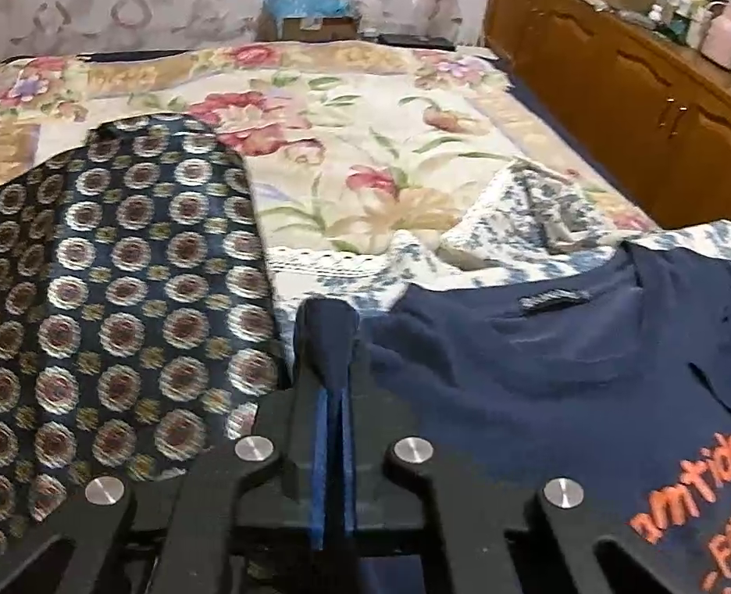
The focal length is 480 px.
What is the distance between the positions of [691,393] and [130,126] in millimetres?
362

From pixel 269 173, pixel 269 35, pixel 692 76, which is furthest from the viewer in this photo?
pixel 269 35

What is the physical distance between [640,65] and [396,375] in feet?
4.977

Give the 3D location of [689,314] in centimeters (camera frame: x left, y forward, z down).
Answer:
(-24.4, 30.5, 2.0)

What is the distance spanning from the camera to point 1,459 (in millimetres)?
118

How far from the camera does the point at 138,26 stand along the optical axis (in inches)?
56.60

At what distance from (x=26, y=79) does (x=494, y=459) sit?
1171 mm

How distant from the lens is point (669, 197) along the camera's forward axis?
49.94 inches

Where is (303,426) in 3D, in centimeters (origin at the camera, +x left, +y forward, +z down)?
(1.1, 8.3, 2.3)

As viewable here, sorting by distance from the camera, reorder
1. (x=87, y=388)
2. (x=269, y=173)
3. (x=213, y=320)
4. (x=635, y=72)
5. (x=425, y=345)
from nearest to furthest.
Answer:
(x=87, y=388) < (x=213, y=320) < (x=425, y=345) < (x=269, y=173) < (x=635, y=72)

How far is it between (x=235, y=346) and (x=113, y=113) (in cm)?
91.1

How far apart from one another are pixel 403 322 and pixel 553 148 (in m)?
0.904

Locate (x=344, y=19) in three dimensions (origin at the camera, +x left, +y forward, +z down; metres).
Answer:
(0.066, 1.520, -0.982)

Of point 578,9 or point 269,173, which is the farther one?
point 578,9

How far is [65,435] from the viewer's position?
0.127m

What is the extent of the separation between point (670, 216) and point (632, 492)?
4.540 feet

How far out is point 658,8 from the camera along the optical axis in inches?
49.93

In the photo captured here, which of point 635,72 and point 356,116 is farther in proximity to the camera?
point 635,72

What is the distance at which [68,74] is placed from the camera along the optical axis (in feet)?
2.857

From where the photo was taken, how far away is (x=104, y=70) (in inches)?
36.49

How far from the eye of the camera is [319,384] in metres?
0.094

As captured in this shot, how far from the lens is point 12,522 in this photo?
4.24 inches

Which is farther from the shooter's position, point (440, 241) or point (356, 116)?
point (356, 116)
